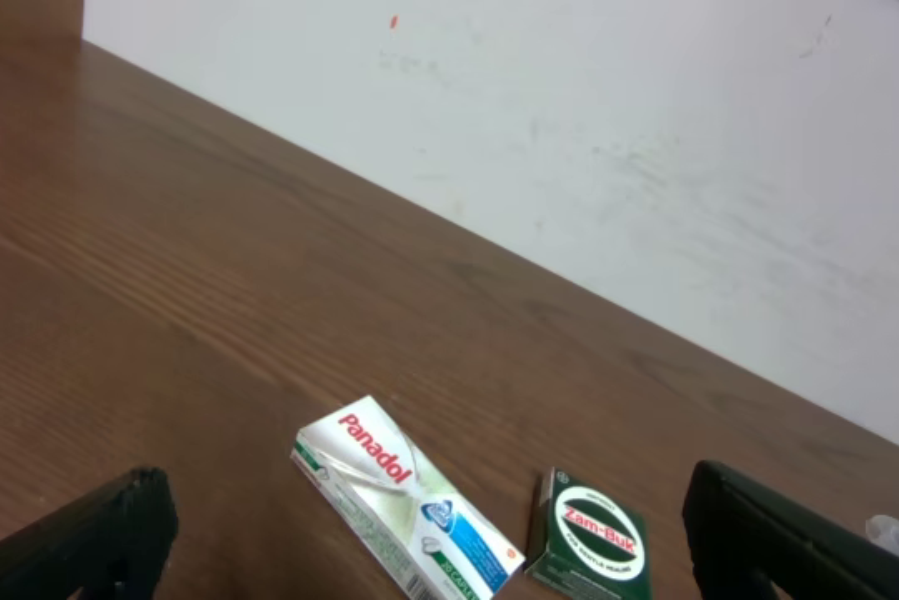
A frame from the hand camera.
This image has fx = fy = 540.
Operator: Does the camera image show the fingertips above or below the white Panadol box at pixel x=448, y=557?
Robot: Above
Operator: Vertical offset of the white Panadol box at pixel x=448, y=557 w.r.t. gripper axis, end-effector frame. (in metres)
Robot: Down by 0.140 m
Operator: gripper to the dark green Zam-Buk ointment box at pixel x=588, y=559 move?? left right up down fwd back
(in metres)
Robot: Right by 0.090 m, then down by 0.172 m, then forward by 0.122 m
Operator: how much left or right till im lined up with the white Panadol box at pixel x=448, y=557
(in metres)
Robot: Right by 0.015 m
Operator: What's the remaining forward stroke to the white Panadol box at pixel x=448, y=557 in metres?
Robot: 0.098 m
